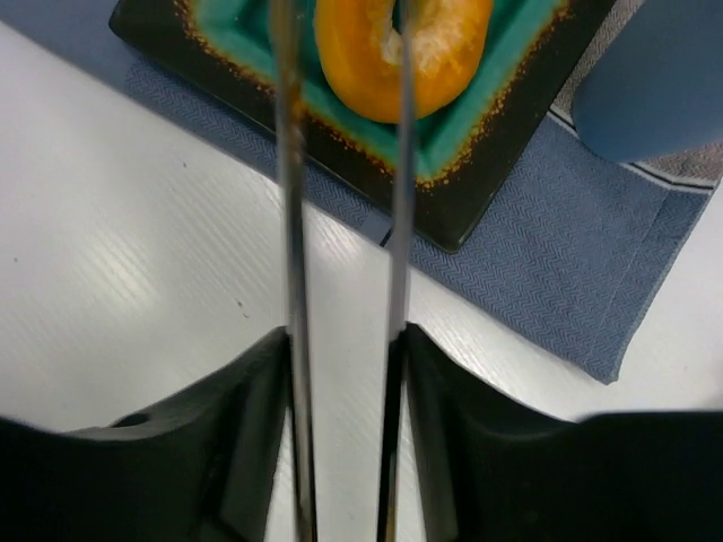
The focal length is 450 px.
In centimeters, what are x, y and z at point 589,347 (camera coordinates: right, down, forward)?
(12.0, 3.9, 23.7)

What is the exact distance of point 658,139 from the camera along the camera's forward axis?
0.205 metres

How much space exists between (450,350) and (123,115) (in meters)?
0.220

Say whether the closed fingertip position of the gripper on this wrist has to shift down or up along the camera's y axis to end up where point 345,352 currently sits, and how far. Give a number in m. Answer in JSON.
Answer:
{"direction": "down", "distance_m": 0.024}

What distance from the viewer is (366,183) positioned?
0.739 feet

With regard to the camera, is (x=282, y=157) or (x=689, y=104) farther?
(x=282, y=157)

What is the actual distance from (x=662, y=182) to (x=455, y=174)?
12.1cm

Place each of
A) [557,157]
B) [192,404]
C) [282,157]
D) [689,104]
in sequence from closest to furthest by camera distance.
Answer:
[192,404] → [689,104] → [282,157] → [557,157]

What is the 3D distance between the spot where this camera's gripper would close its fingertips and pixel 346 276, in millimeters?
100

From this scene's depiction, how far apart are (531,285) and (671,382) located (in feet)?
0.367

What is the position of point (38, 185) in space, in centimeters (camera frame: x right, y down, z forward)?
(-17.3, -4.7, 23.5)

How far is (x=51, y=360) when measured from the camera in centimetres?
23.7

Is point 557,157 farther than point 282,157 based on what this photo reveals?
Yes

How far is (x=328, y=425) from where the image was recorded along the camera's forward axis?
0.815ft

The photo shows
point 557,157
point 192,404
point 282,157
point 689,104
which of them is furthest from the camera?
point 557,157

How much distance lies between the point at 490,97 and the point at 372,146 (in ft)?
0.224

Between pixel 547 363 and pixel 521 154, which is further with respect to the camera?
pixel 547 363

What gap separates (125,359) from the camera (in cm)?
24.0

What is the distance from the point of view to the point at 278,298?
0.245 m

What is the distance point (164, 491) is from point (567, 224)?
238 mm

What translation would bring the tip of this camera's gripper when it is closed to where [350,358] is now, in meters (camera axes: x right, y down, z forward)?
(-0.002, 0.028, 0.099)

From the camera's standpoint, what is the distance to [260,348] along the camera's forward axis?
0.118 meters

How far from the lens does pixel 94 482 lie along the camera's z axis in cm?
4.3

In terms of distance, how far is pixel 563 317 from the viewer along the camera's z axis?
238 mm

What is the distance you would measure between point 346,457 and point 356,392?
37mm

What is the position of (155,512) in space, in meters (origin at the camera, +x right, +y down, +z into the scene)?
(-0.026, 0.029, 0.055)

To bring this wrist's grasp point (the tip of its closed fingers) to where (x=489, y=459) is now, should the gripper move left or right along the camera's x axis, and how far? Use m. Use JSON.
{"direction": "right", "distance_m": 0.019}
